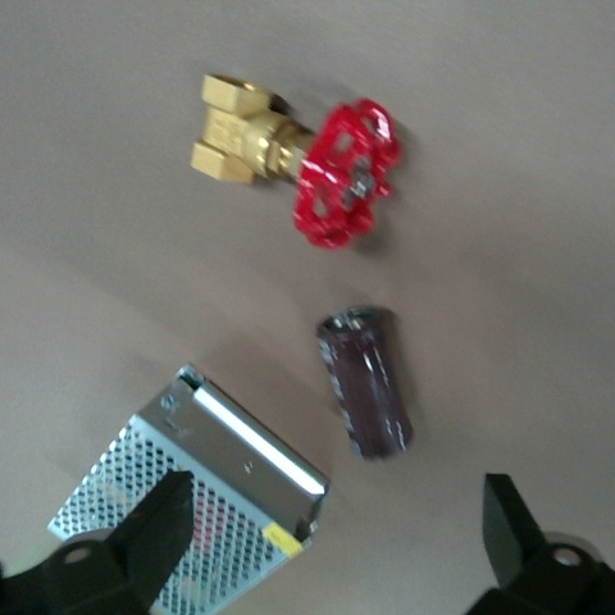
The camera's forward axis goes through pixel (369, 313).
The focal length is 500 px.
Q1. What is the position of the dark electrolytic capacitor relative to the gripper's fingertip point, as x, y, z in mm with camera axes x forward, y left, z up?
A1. (37, -4, 53)

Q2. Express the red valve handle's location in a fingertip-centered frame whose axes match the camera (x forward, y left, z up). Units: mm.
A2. (-9, -4, 110)

